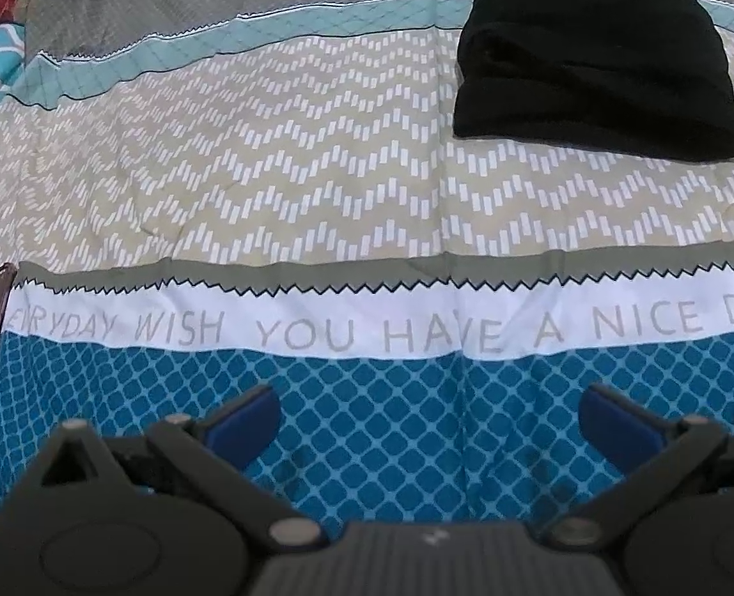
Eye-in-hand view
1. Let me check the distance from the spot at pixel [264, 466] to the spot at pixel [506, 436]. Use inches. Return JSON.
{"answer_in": 4.3}
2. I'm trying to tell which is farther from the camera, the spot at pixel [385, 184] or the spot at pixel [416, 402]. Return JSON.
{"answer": "spot at pixel [385, 184]"}
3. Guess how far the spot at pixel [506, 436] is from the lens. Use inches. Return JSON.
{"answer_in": 7.7}
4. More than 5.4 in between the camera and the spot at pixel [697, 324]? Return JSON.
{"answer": true}
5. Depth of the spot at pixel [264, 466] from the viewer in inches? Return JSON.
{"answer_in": 8.0}
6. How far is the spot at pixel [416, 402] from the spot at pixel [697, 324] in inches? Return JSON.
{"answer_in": 5.8}
